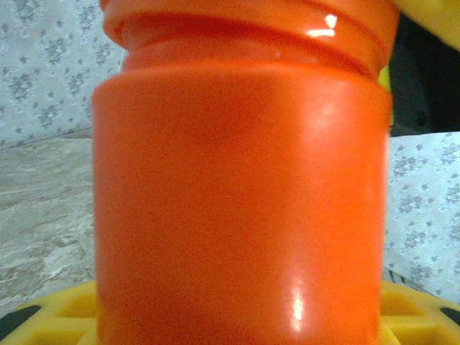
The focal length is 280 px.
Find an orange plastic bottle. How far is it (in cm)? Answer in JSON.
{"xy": [241, 118], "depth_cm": 4.3}
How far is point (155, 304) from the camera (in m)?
0.048
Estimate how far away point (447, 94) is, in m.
0.095
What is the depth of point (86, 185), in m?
0.485
